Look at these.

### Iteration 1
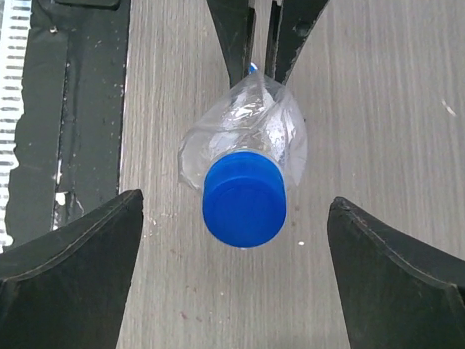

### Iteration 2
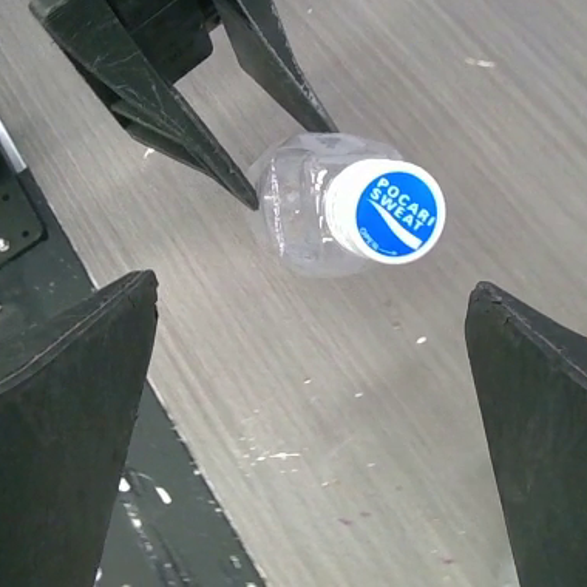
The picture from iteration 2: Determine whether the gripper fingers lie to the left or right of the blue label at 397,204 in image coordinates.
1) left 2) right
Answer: 1
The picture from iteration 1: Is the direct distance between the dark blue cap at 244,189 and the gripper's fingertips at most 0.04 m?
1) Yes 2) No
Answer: 1
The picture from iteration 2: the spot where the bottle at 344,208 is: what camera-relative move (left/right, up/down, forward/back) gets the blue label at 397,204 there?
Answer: left by 0.015 m, down by 0.001 m, forward by 0.003 m
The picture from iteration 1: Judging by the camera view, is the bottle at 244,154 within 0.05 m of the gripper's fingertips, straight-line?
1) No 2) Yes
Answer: 2
